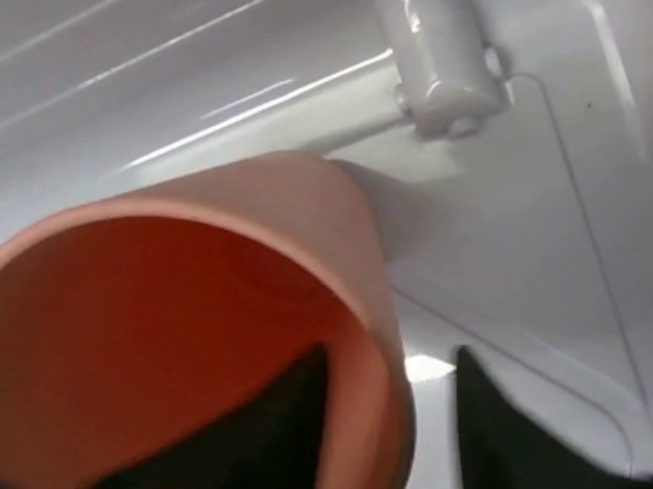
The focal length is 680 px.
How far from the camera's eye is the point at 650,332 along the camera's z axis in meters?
0.21

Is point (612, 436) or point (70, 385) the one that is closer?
point (70, 385)

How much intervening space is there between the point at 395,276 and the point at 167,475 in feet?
0.56

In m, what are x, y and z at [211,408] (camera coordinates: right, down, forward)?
(-0.030, 0.044, 0.185)

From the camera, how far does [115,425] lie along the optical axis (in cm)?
16.3

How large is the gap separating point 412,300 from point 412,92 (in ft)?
0.24

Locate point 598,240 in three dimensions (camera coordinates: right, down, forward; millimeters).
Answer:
(89, -2, 215)

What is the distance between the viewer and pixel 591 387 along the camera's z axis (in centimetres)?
21.6

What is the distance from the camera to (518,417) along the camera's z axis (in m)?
0.10

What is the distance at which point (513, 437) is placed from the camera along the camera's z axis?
3.49 inches

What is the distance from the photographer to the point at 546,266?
222mm

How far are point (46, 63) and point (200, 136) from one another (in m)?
0.06

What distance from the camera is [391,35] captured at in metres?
0.23

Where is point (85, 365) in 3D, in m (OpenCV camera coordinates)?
(-0.054, 0.027, 0.161)

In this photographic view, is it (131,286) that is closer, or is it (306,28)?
(131,286)

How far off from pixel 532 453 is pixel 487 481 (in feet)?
0.04

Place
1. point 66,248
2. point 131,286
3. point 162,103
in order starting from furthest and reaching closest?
point 162,103
point 131,286
point 66,248

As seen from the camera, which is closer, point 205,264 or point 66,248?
point 66,248

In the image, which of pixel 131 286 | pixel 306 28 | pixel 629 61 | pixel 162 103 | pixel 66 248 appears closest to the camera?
pixel 66 248

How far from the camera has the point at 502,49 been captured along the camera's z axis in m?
0.23

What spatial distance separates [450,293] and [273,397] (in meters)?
0.14

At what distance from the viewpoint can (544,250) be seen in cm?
22.2

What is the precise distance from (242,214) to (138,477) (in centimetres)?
4.8
